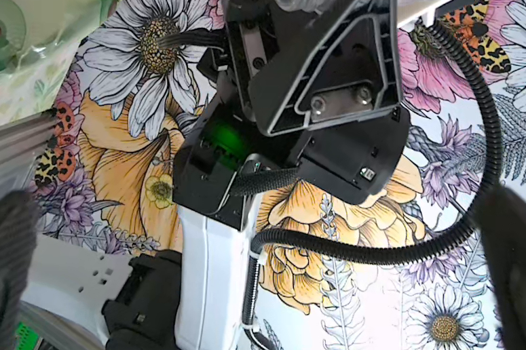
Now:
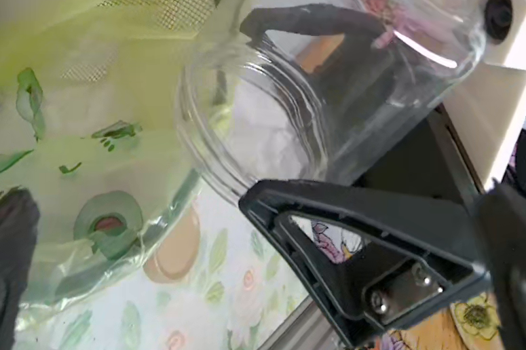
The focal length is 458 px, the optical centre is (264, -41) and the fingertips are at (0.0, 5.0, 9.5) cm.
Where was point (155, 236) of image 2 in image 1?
[31, 62]
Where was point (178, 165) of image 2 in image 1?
[75, 4]
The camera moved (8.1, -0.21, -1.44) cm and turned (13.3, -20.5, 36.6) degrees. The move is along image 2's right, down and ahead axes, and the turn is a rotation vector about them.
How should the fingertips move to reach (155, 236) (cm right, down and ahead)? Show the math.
Same point in image 1: (31, 62)
Lens distortion: small
Corrected for the turn = (31, 62) rotated by (-13.3, 20.5, -36.6) degrees = (328, 238)
Parallax in x = 328 - 155 = 173 px
Pixels from centre = 328 - 264 = 64 px
Depth = (focal length × move right - pixels from centre × move ahead) / parallax = (458 × 8.1 - 64 × (-1.44)) / 173 = (3709.8 - (-92.16)) / 173 = 3801.96 / 173 = 22.0 cm
Right of the camera ≈ -5.2 cm
Down from the camera ≈ 12.5 cm
Offset = (right, down, depth) - fingertips = (-5.2, 12.5, 22.0) - (0.0, 5.0, 9.5) = (-5.2, 7.5, 12.5) cm
If I closed now, would that point be between the fingertips? no
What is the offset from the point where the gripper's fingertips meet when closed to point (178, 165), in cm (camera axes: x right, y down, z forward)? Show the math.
Same point in image 1: (75, 4)
Lens distortion: small
Corrected for the turn = (75, 4) rotated by (-13.3, 20.5, -36.6) degrees = (329, 160)
Parallax in x = 329 - 178 = 151 px
Pixels from centre = 329 - 264 = 65 px
Depth = (focal length × move right - pixels from centre × move ahead) / parallax = (458 × 8.1 - 65 × (-1.44)) / 151 = (3709.8 - (-93.6)) / 151 = 3803.4 / 151 = 25.2 cm
Right of the camera ≈ -4.7 cm
Down from the camera ≈ 10.6 cm
Offset = (right, down, depth) - fingertips = (-4.7, 10.6, 25.2) - (0.0, 5.0, 9.5) = (-4.7, 5.6, 15.7) cm
If I closed now, would that point be between the fingertips? no
